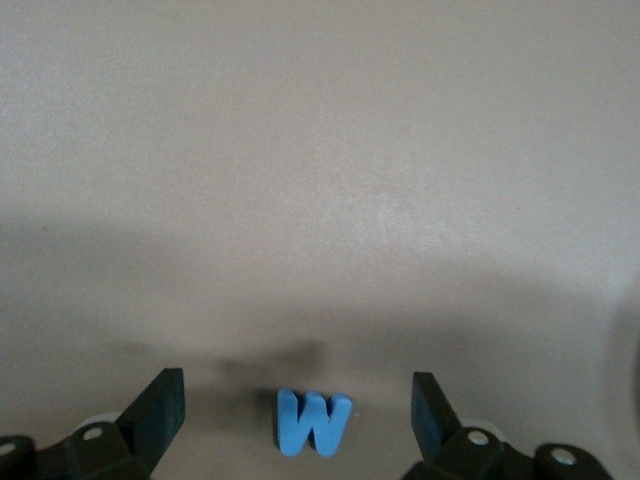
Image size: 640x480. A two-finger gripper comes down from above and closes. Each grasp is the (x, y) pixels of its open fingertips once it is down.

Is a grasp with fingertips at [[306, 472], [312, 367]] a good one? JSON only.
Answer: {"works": true}

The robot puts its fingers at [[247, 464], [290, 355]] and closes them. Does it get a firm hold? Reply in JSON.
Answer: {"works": false, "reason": "slips"}

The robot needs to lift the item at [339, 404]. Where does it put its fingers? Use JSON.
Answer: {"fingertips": [[253, 418], [361, 423]]}

